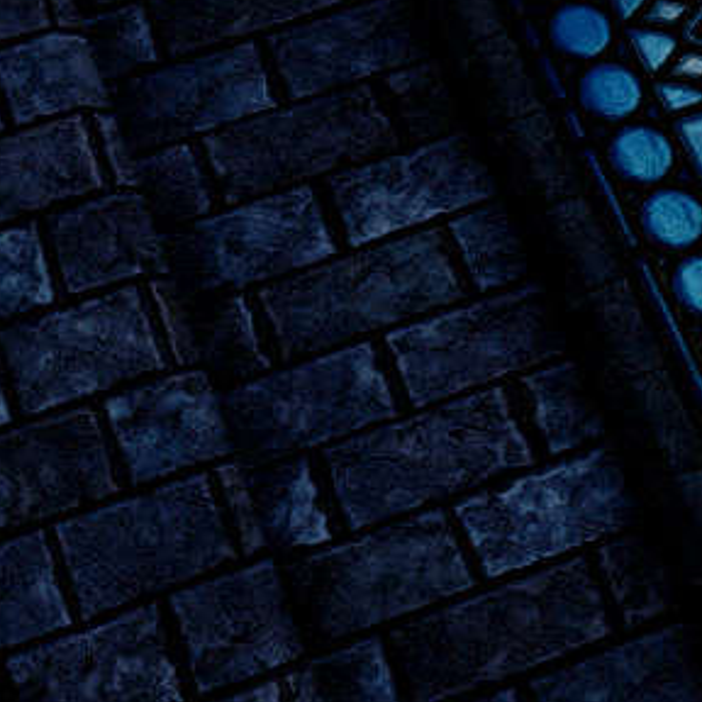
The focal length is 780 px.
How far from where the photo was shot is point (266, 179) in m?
1.75

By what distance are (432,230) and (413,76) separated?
37cm

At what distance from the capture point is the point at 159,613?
4.22 feet

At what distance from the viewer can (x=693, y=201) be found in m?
1.85

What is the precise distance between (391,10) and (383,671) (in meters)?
1.47

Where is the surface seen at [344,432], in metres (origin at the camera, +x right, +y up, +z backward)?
(-0.02, -0.18, -1.61)

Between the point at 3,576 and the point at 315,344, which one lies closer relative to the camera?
the point at 3,576

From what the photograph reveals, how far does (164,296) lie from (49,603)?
589 millimetres

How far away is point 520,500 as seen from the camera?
1.60 m

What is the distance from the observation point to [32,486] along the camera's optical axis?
1325 millimetres

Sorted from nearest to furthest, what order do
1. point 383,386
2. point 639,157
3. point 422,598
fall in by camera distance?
point 422,598, point 383,386, point 639,157

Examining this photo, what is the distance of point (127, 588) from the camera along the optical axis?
1.29 m

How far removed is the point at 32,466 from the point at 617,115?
1490mm

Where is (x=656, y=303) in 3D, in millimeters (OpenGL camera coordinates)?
(659, 95, -1772)

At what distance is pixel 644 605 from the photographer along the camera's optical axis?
1.57m

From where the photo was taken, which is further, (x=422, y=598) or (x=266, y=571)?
(x=422, y=598)

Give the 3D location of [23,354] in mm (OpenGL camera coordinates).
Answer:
(-603, -10, -1386)

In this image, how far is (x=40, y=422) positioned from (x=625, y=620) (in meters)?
1.19

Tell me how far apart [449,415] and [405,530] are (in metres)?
0.26

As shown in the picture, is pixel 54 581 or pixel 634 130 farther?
pixel 634 130

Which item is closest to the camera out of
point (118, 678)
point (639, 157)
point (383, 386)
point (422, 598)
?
point (118, 678)

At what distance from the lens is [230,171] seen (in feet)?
5.74

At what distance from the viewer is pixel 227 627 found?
129 centimetres
